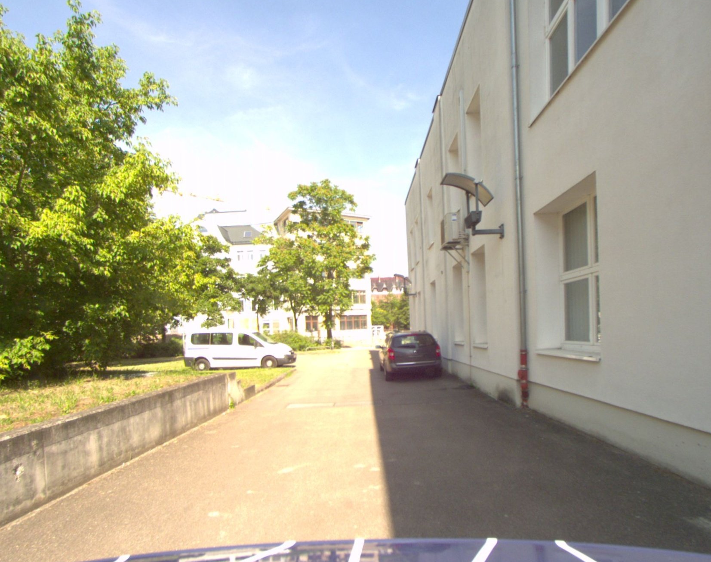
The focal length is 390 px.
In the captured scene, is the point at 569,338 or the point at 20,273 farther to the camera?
the point at 20,273

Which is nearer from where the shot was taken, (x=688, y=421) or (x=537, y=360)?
(x=688, y=421)

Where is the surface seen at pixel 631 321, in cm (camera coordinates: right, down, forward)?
(291, 44, 407)

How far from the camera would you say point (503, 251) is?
24.7 feet

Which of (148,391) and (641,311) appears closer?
(641,311)

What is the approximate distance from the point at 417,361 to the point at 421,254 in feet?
24.5

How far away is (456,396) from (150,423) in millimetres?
6615

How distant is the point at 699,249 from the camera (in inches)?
128

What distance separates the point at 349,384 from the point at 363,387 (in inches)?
32.7

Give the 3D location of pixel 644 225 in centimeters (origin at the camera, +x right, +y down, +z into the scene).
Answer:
(286, -53, 395)

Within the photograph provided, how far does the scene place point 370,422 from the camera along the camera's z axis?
688 cm

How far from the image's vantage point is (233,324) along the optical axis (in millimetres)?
65083

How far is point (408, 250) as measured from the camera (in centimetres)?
2295

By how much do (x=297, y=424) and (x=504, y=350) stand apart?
422 centimetres

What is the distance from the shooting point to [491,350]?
26.7 feet

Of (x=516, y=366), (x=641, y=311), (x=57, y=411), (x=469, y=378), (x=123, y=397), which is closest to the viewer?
(x=641, y=311)

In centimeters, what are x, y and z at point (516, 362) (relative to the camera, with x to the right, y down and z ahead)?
(290, 147, 683)

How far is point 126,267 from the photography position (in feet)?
24.9

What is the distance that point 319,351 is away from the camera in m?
28.3

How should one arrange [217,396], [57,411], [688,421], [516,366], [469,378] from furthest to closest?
[469,378] → [217,396] → [516,366] → [57,411] → [688,421]

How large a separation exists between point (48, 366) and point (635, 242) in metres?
10.2

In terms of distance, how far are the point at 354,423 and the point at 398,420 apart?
0.83 m

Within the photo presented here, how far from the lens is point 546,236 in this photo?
6.49 meters
